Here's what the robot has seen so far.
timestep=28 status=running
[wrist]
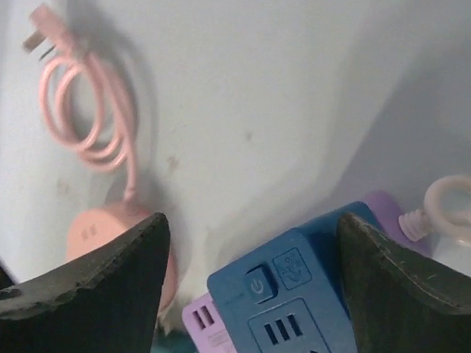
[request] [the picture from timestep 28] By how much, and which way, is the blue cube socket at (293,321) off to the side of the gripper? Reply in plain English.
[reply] Best guess: 16 mm to the right.
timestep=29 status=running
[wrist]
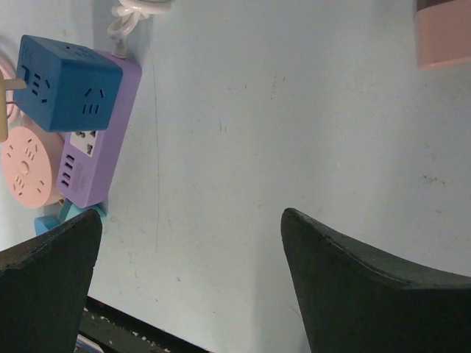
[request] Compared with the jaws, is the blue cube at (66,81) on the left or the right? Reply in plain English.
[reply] Left for the blue cube at (66,81).
